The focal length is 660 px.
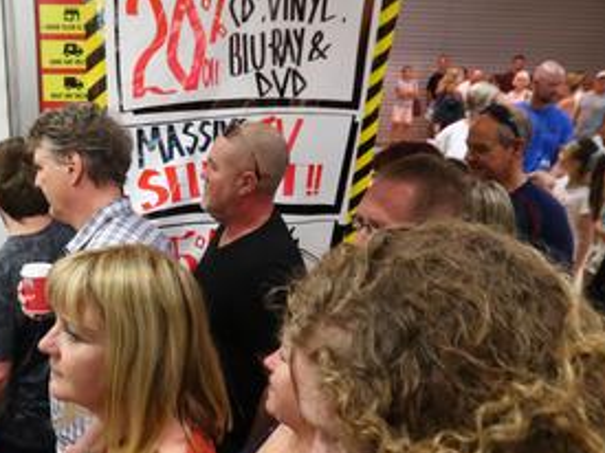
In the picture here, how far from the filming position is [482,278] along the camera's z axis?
89cm

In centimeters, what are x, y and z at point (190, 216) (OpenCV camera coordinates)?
(-47, -4, 269)

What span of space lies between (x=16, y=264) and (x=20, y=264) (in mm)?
17

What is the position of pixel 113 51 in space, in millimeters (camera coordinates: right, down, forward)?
(-644, -591, 2204)

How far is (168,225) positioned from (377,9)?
110 centimetres

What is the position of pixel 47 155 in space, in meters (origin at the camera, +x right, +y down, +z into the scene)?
(-0.90, -0.26, 2.23)

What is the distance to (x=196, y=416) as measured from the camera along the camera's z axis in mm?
1398

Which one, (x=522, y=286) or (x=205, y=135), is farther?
(x=205, y=135)

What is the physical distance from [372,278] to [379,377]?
14 cm

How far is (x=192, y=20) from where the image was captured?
7.44 ft

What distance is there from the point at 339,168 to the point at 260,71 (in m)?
0.51

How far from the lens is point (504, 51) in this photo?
1377cm

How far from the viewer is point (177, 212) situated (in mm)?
2649

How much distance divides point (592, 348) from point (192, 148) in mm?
1809

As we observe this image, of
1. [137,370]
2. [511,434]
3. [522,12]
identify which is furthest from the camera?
[522,12]

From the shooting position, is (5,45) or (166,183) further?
(5,45)

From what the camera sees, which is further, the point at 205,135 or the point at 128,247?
the point at 205,135

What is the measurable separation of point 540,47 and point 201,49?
1282 centimetres

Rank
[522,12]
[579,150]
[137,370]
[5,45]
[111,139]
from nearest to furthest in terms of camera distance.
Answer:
[137,370] < [111,139] < [5,45] < [579,150] < [522,12]

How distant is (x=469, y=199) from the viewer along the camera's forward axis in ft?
8.53

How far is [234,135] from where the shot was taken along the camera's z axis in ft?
7.68

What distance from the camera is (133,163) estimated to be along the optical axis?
246 centimetres

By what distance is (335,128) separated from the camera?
8.72 ft
